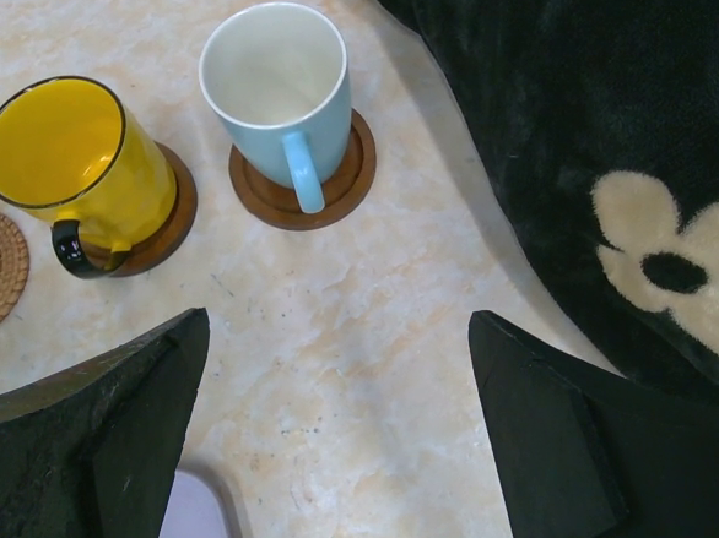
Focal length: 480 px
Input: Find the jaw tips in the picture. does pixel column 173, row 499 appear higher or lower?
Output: Lower
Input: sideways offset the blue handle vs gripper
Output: Left 2.5 cm
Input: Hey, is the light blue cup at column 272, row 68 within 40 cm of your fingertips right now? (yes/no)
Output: Yes
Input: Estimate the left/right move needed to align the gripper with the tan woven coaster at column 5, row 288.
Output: Left 24.8 cm
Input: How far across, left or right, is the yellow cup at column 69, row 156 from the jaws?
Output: Left 19.1 cm
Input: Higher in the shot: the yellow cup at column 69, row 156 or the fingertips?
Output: The yellow cup at column 69, row 156
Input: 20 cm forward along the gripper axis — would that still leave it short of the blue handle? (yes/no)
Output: No
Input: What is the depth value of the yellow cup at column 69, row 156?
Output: ~33.0 cm
